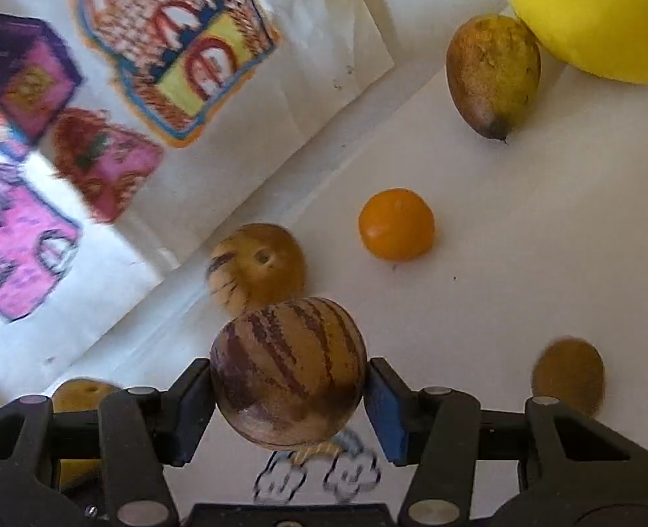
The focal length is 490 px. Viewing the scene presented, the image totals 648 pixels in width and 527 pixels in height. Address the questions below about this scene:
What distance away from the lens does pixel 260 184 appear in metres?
0.273

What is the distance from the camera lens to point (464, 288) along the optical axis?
0.211 m

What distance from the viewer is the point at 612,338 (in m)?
0.165

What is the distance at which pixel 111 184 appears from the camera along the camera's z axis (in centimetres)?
22.6

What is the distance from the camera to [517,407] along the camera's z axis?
0.171 metres

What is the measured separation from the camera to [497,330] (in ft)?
0.631

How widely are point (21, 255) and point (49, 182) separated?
44mm

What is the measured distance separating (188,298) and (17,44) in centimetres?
17.0

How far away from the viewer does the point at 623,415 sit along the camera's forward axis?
14.7 cm

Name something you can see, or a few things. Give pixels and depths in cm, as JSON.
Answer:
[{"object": "brown pear", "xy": [493, 76], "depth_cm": 22.3}, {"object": "kiwi", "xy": [568, 376], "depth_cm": 14.7}, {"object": "purple-striped round fruit", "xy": [288, 358], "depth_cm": 12.2}, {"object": "white counter", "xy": [616, 259], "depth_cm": 17.9}, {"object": "yellow bowl", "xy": [643, 0], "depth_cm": 14.7}]

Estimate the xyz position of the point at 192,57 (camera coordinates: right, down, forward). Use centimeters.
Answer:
(-6.2, -10.0, 21.9)

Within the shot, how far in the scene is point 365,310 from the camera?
231 mm

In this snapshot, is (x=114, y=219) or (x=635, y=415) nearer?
(x=635, y=415)

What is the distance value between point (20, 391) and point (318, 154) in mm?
226

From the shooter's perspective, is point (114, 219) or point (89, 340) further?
point (89, 340)

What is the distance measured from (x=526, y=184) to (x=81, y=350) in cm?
25.1

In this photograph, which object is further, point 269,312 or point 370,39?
point 370,39

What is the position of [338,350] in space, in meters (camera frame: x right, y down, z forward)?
(0.004, 0.022, 0.126)
